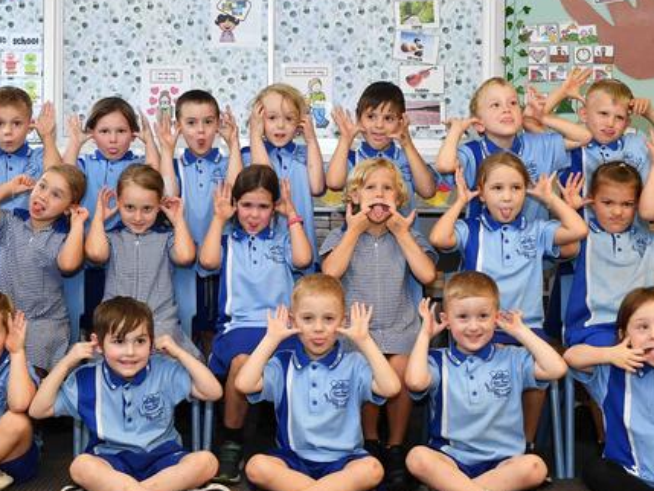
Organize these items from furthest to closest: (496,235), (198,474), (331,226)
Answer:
(331,226) > (496,235) > (198,474)

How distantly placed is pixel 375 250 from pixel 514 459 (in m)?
0.78

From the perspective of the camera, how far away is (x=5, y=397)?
2.60 metres

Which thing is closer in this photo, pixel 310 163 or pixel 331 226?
pixel 310 163

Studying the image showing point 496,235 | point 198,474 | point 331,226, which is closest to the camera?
point 198,474

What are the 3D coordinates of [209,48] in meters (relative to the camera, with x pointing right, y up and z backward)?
(-0.52, 0.88, -4.17)

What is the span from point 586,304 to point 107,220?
1531 mm

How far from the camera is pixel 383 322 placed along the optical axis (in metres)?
2.81

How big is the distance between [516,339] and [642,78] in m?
2.00

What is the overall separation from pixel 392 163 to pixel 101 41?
6.04 feet

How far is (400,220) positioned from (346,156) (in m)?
0.49

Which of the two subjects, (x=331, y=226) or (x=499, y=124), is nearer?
(x=499, y=124)

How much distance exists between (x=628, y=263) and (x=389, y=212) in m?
0.75

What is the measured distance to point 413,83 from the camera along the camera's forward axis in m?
4.18

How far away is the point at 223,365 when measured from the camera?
2.80 meters

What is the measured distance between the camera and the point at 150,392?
2485 millimetres

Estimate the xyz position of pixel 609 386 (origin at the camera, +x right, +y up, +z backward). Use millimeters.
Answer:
(756, -378, -2511)

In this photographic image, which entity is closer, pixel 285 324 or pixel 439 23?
pixel 285 324

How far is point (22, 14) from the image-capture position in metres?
4.14

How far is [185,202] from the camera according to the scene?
3190mm

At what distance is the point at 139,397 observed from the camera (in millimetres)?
2475

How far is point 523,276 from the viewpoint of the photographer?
110 inches

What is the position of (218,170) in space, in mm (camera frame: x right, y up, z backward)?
(-374, 260, -3239)
